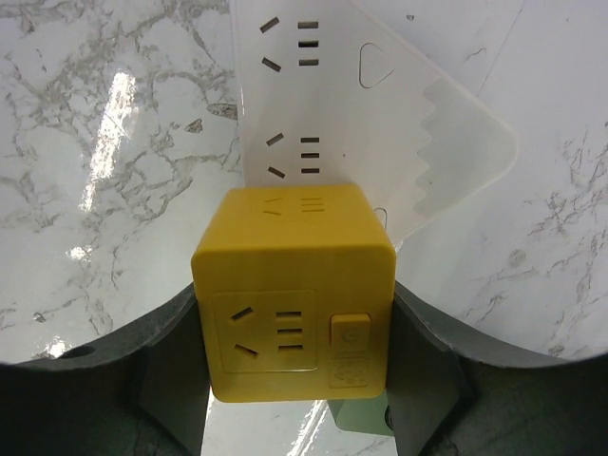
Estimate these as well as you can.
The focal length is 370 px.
For the yellow block at pixel (294, 261), the width is 6 centimetres.
